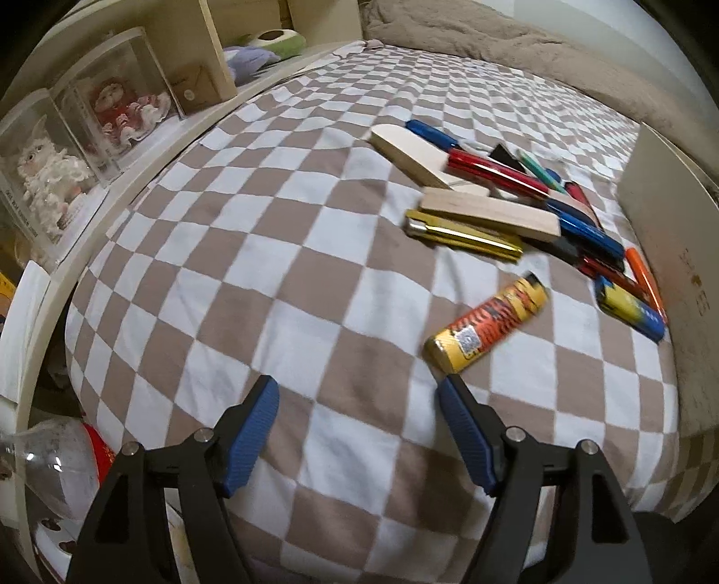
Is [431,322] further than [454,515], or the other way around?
[431,322]

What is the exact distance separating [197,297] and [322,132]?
198 millimetres

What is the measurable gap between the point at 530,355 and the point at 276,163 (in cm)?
23.9

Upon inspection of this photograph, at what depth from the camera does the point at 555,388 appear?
11.1 cm

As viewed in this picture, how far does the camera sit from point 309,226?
168 millimetres

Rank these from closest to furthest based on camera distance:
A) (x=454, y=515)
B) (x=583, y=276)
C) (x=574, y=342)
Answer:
1. (x=454, y=515)
2. (x=574, y=342)
3. (x=583, y=276)

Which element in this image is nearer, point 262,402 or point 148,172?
point 262,402

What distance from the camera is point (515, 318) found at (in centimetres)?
12.4

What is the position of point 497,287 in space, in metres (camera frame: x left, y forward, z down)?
(-0.080, 0.143, -0.012)

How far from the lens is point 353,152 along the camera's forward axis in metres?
0.204

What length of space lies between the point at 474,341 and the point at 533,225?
9.4cm

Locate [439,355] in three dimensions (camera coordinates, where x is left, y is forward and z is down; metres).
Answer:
(-0.037, 0.118, 0.021)

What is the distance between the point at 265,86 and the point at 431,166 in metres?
0.404

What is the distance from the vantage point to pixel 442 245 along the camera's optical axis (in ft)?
0.517

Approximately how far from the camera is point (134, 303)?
0.493ft

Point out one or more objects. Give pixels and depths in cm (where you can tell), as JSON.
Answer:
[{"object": "orange-and-yellow lighter", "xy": [487, 324], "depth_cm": 12.1}, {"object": "gold lighter", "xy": [463, 236], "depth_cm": 15.4}, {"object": "shoe box wall", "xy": [674, 251]}]

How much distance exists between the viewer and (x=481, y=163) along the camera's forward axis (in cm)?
16.6

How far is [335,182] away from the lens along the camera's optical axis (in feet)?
0.627
